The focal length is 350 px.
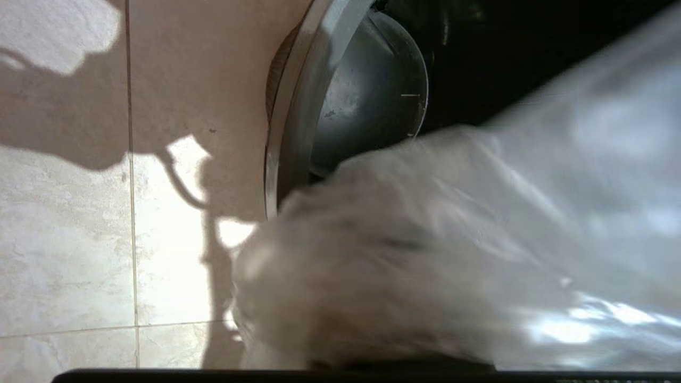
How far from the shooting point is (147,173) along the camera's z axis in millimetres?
373

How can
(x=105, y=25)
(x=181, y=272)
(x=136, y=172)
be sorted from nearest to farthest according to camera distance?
(x=105, y=25) → (x=136, y=172) → (x=181, y=272)

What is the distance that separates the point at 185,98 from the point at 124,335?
0.305 metres

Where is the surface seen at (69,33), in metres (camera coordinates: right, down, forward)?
(-0.239, -0.146, 0.313)

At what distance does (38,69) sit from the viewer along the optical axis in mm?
315

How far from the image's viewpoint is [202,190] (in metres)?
0.397

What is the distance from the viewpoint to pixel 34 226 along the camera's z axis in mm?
356

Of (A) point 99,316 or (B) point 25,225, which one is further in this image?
(A) point 99,316

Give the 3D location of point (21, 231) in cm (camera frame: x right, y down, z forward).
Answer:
(-32.0, 3.8, 35.4)

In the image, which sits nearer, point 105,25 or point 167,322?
point 105,25

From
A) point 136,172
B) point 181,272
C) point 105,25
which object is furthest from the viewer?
point 181,272

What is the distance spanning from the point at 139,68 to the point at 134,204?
143 millimetres

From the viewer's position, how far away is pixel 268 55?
37.4cm

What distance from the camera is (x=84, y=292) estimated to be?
395 mm

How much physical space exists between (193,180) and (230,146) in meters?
0.056

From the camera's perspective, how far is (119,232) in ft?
1.261

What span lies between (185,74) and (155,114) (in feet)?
0.171

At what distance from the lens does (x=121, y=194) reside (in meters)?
0.372

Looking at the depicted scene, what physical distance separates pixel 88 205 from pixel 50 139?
72mm

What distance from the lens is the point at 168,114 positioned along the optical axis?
361 mm

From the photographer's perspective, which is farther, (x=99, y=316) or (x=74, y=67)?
(x=99, y=316)

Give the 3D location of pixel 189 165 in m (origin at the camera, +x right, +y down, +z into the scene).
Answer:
(-0.161, -0.032, 0.383)

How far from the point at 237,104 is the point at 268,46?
71mm
